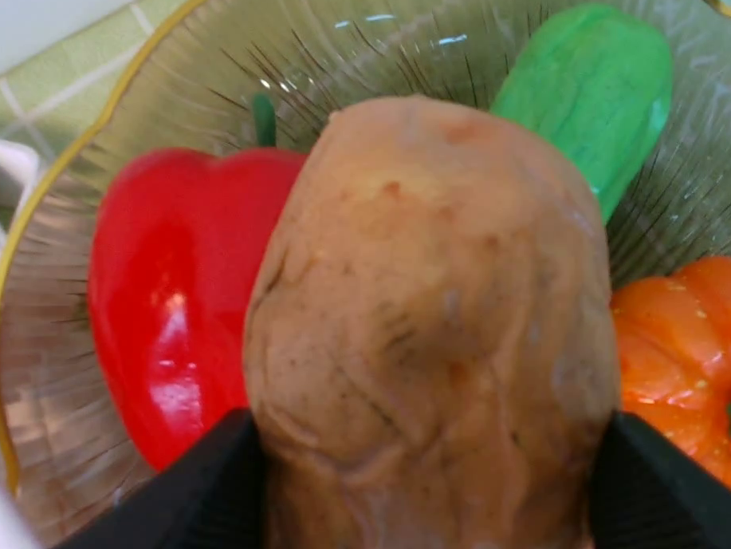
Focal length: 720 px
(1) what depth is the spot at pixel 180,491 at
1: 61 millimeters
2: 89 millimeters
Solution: 2
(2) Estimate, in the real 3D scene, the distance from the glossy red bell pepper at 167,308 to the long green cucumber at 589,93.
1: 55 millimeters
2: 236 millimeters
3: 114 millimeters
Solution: 3
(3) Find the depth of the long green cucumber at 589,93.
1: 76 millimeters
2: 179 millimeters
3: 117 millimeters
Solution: 2
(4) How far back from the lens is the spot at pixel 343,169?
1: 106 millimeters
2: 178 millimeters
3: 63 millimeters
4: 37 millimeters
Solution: 1
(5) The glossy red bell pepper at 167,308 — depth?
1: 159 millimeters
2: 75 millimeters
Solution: 1
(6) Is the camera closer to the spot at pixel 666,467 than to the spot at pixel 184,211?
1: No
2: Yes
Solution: 2
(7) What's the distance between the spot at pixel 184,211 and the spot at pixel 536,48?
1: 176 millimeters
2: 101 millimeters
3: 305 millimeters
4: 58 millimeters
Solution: 2
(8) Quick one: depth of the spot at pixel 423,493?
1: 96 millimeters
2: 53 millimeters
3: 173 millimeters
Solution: 1
